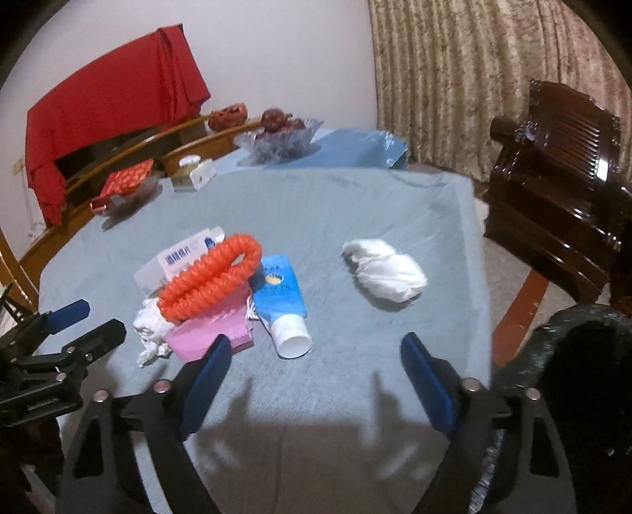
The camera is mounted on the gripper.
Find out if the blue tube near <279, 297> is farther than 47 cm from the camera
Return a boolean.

false

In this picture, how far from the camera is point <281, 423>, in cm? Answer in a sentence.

Looking through the camera, point <281, 423> is about 14.2 cm away.

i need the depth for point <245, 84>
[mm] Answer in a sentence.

The z-distance from the camera to point <245, 84> is 1324 mm.

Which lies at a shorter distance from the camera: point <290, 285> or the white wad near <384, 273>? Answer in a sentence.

In the depth comparison of point <290, 285> and the white wad near <384, 273>, the closer one is the white wad near <384, 273>.

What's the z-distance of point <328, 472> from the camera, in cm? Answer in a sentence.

The depth of point <328, 472> is 11.1 cm.

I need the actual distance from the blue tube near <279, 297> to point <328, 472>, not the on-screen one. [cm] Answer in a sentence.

The direct distance between the blue tube near <279, 297> and point <328, 472> works out to 15.3 cm.

